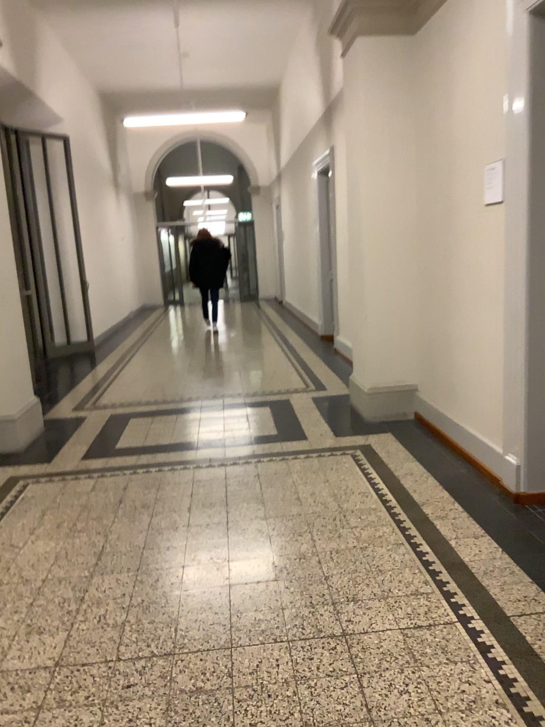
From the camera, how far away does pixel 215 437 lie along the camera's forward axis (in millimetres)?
4387

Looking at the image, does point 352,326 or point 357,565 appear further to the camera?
point 352,326

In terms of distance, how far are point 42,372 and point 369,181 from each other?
3009mm

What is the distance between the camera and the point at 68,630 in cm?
228

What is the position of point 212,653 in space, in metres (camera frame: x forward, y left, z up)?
(2.09, 0.20, -1.03)

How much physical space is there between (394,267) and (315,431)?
135 centimetres

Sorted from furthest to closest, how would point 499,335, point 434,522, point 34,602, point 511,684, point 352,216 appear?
point 352,216 > point 499,335 > point 434,522 > point 34,602 > point 511,684

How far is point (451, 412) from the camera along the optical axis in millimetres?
4031

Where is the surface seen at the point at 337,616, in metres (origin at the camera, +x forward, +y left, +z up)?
(2.26, -0.25, -0.98)

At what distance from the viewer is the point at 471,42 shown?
332 centimetres

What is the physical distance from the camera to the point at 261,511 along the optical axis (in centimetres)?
323

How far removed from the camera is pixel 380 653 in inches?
80.4

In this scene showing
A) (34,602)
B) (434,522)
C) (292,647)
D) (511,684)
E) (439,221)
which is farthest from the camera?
(439,221)

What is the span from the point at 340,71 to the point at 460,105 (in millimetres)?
1544

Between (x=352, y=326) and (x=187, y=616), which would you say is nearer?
(x=187, y=616)

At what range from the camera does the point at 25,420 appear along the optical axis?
470cm

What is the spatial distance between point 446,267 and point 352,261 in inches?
37.7

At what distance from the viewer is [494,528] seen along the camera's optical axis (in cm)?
285

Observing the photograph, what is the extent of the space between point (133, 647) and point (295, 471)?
5.85ft

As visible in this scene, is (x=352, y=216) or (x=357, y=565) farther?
(x=352, y=216)

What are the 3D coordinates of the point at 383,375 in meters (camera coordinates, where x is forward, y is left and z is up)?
(4.64, -0.86, -0.15)

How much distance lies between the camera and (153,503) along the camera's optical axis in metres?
3.42

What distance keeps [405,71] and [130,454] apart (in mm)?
3256
